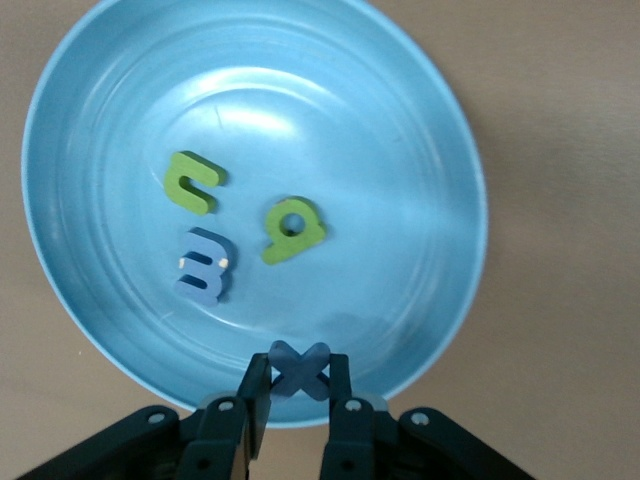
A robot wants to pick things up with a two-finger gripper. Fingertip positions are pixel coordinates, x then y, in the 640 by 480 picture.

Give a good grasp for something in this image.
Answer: [[259, 181], [311, 268]]

